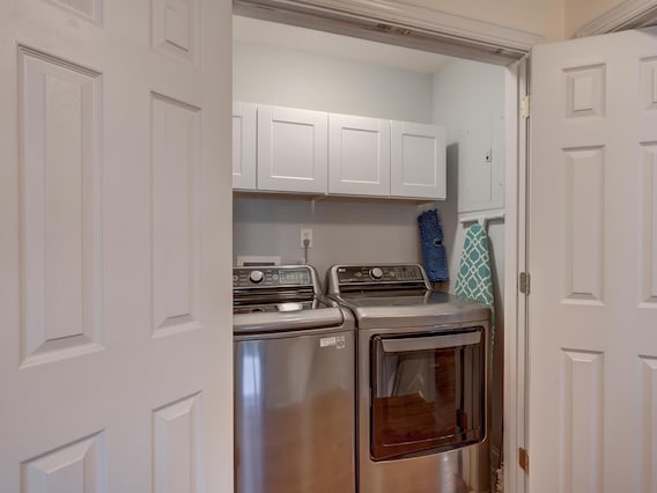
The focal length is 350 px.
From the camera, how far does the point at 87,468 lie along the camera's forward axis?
74 cm

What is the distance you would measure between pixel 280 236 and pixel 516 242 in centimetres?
133

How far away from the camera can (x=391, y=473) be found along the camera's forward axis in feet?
5.14

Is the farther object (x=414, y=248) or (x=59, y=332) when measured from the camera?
(x=414, y=248)

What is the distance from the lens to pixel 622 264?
126 centimetres

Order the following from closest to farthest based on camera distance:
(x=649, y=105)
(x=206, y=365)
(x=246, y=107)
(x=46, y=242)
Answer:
(x=46, y=242) → (x=206, y=365) → (x=649, y=105) → (x=246, y=107)

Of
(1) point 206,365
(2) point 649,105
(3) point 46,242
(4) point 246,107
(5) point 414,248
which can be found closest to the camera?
(3) point 46,242

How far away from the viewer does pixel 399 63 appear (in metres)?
2.42

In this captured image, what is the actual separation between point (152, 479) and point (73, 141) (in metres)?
0.78

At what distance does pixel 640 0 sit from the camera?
1.20 metres

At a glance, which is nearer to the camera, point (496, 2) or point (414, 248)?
point (496, 2)

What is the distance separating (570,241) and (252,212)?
1.65 meters

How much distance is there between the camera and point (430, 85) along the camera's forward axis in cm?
258

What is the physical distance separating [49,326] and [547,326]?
1.58m

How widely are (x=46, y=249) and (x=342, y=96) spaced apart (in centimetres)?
209

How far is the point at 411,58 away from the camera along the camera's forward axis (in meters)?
2.36

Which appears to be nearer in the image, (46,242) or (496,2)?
(46,242)

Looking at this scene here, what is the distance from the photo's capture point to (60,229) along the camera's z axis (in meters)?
0.70

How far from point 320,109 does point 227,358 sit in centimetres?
182

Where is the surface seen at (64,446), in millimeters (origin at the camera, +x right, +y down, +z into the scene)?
(-516, 389, 700)

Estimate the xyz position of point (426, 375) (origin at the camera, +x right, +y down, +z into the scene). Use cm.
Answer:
(46, 61, 167)

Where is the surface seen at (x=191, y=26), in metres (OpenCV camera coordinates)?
(-0.36, -0.58, 0.93)

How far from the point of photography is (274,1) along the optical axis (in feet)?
3.81
